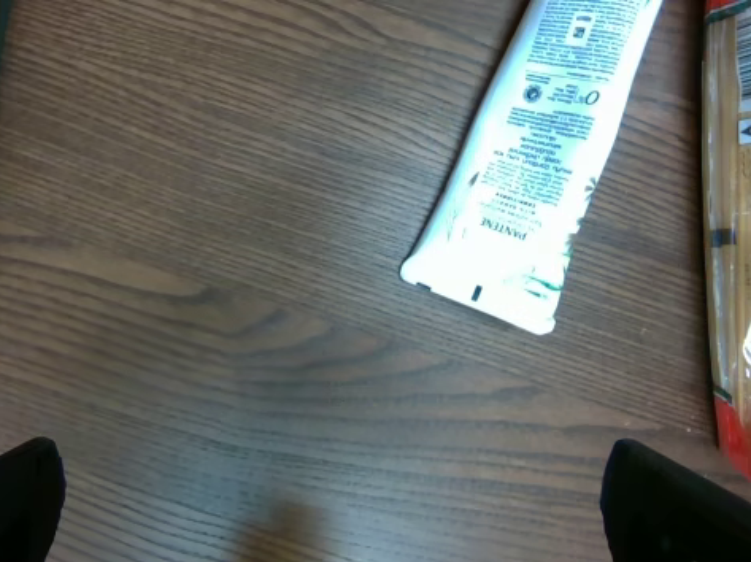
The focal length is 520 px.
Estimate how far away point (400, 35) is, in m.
0.260
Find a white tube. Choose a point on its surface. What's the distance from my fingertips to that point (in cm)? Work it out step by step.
Where the fingertips would meet: pixel (319, 470), depth ≈ 9.5 cm
White tube: pixel (489, 259), depth ≈ 24.3 cm
Forward = object depth − fingertip depth = 24.3 − 9.5 = 14.8 cm
Right of the fingertips ≈ 7.8 cm
Down from the fingertips ≈ -4.7 cm
Straight-line distance = √(forward² + right² + down²) = √(14.8² + 7.8² + (-4.7)²) = 17.4 cm
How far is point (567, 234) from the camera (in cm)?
22.9
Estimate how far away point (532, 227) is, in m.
0.234
